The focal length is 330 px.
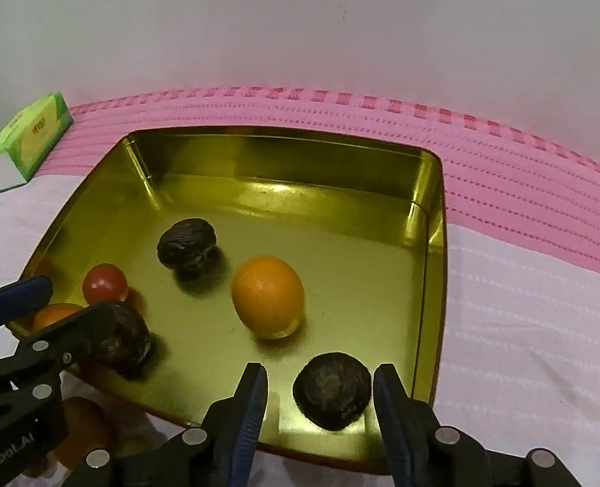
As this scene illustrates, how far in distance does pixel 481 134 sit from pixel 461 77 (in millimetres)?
61

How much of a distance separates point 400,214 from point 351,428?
0.464 ft

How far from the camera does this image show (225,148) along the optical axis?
235mm

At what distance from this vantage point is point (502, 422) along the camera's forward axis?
133 mm

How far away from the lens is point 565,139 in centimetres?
26.1

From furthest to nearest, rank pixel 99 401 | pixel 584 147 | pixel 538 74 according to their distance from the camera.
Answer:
1. pixel 584 147
2. pixel 538 74
3. pixel 99 401

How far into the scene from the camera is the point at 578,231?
20.4cm

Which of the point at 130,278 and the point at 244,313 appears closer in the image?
the point at 244,313

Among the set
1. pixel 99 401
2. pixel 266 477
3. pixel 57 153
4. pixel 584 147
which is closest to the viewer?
pixel 266 477

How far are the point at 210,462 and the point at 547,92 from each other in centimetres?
37.7

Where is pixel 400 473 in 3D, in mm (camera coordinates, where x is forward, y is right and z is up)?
(63, 24, -54)

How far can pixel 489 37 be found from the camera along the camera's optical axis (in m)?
0.228

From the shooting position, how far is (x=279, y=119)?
0.307m

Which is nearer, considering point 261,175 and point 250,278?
point 250,278

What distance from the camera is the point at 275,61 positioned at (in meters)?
0.322

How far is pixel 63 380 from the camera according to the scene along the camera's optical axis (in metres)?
0.165

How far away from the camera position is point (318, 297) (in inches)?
7.45

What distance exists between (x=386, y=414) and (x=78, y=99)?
1.923 ft

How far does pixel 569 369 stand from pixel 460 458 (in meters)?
0.156

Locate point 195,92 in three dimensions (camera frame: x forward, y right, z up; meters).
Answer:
(0.363, -0.127, 0.185)

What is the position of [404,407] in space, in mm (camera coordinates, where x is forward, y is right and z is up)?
(81, 29, -44)

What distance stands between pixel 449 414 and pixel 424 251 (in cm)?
10.1

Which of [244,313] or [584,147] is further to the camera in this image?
[584,147]
